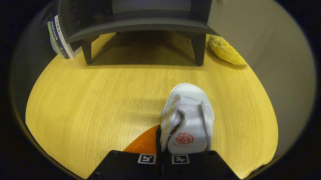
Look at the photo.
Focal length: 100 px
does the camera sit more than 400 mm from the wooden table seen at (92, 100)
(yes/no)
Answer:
No.
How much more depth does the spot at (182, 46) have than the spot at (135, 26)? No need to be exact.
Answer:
152 mm.
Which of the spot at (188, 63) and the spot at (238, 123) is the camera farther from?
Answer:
The spot at (188, 63).
